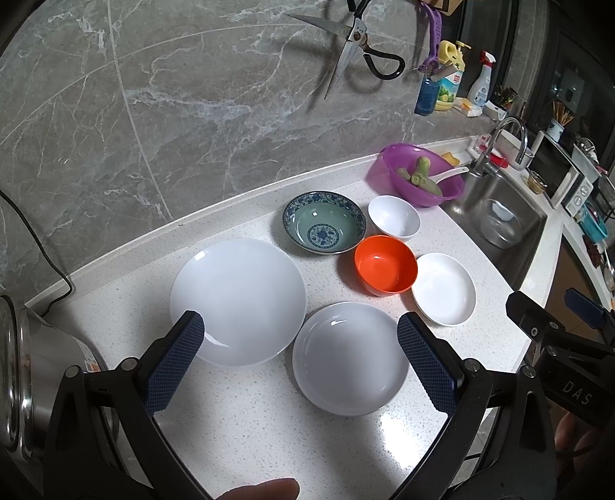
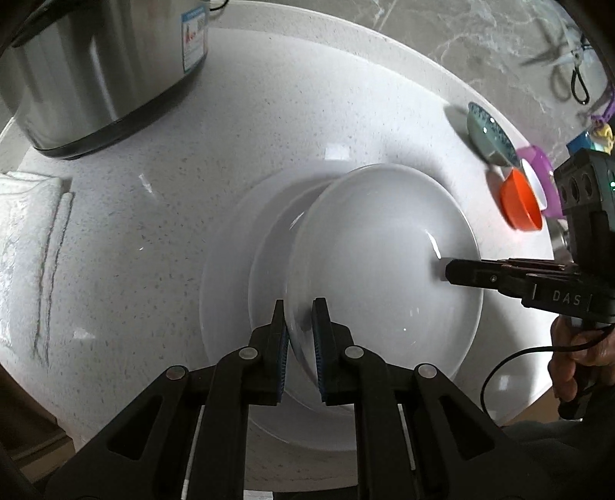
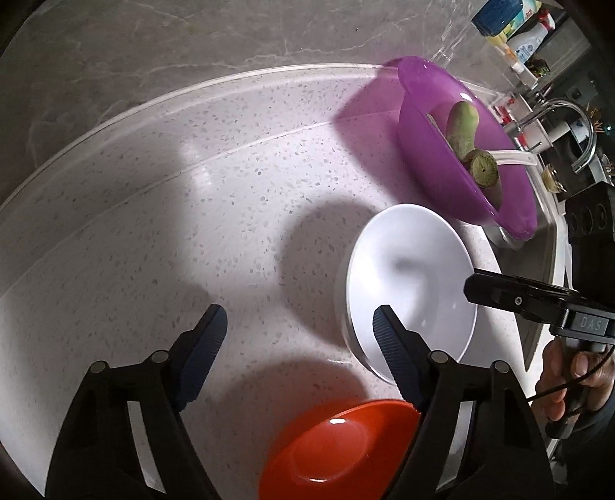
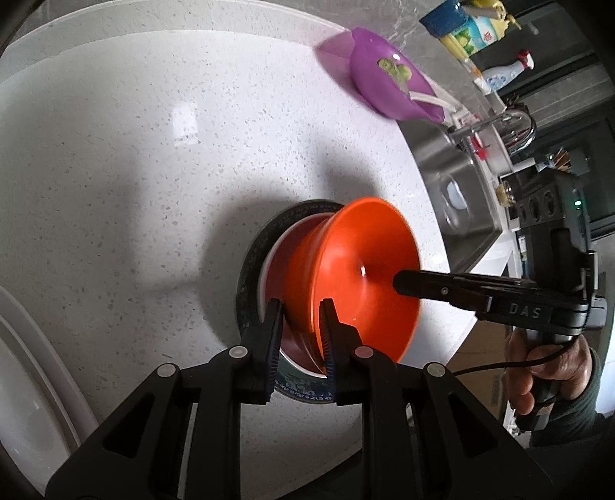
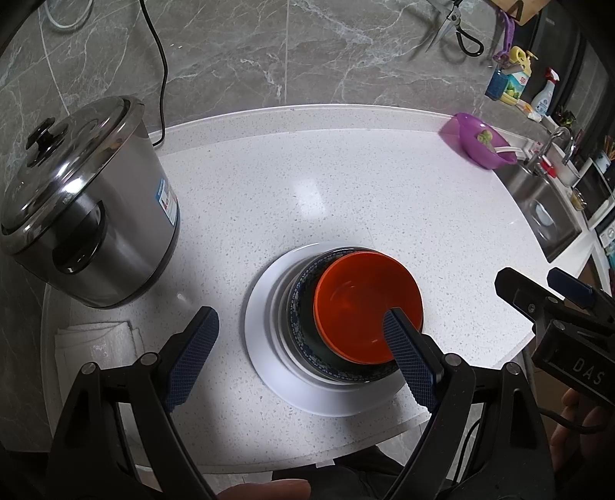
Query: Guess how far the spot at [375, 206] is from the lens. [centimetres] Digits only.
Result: 35.2
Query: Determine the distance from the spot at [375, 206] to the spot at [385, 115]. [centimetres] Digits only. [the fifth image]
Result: 25.6
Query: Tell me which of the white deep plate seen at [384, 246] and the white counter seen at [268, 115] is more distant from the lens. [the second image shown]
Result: white counter
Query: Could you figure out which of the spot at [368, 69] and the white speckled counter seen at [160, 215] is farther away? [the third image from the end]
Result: spot at [368, 69]
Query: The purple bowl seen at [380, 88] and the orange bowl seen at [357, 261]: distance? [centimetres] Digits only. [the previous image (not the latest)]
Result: 31.8
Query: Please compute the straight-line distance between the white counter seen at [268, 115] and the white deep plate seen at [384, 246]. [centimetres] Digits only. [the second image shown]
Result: 16.8
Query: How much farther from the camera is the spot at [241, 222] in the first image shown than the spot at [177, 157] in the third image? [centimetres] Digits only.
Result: 36.1
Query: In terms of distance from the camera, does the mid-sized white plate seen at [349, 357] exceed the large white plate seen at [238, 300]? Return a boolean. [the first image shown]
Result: false
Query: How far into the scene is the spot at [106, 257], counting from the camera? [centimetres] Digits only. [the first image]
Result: 37.0
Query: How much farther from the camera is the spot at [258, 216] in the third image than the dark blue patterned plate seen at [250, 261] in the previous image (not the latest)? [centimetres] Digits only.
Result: 3.7
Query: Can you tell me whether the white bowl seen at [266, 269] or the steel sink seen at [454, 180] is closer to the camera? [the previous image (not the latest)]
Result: white bowl
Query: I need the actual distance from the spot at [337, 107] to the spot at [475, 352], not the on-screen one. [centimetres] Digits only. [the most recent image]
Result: 49.2
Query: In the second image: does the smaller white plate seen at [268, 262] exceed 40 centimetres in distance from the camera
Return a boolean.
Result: false
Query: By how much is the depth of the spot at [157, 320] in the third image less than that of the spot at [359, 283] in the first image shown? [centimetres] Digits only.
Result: 30.1
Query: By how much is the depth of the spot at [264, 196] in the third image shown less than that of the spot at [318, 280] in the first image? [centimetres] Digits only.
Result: 25.2
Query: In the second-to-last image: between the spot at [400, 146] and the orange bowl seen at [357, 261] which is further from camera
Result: spot at [400, 146]
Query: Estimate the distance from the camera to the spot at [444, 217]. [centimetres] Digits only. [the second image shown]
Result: 17.4
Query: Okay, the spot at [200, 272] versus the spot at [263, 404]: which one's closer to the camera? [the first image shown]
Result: spot at [263, 404]
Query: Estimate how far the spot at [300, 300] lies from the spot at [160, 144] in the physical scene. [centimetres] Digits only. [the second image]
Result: 18.4
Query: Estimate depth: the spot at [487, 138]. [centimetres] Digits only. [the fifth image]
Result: 45.1
